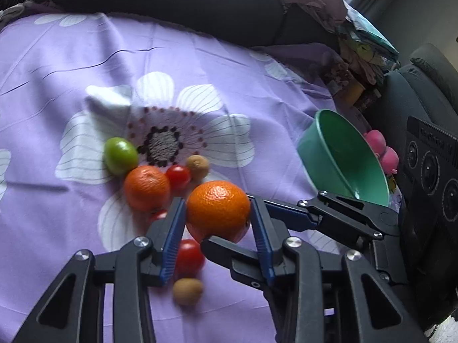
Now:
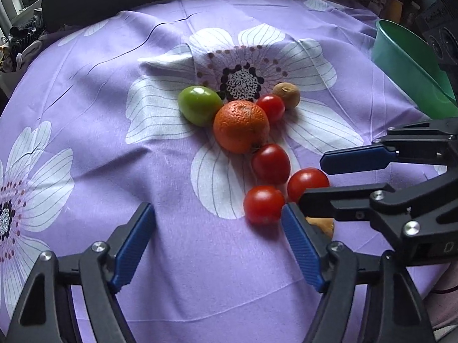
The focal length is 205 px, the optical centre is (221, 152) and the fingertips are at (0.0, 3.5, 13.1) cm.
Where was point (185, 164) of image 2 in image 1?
[96, 209]
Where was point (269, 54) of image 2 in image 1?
[197, 122]
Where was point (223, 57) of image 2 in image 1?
[156, 115]
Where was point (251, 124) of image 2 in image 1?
[152, 193]
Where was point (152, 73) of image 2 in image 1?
[93, 110]
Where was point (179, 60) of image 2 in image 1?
[119, 105]
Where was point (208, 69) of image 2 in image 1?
[139, 123]
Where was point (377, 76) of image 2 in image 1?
[294, 165]
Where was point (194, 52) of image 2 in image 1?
[134, 101]
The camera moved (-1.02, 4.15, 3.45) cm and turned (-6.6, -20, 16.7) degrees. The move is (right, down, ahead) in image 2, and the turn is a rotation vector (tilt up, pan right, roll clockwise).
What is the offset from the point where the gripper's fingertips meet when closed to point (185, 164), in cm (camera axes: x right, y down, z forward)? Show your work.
Same point in image 1: (96, 209)
Lens distortion: too large to triangulate
Depth by eye ≈ 13.9 cm
Right of the camera = (x − centre x) × depth / focal length = (185 − 221) × 13.9 / 205 = -2.4 cm
Down from the camera = (y − centre y) × depth / focal length = (164 − 152) × 13.9 / 205 = 0.8 cm
From the fingertips = (right, down, depth) − fingertips = (-2.4, 0.8, 13.9) − (0.0, 3.5, 13.1) = (-2.4, -2.7, 0.8) cm
Is that point where the fingertips would close? no
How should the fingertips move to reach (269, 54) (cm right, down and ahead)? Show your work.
Same point in image 1: (197, 122)
Lens distortion: too large to triangulate
Depth by eye ≈ 20.0 cm
Right of the camera ≈ 5.1 cm
Down from the camera ≈ -10.7 cm
From the fingertips = (right, down, depth) − fingertips = (5.1, -10.7, 20.0) − (0.0, 3.5, 13.1) = (5.1, -14.2, 6.9) cm
Is that point where the fingertips would close? no
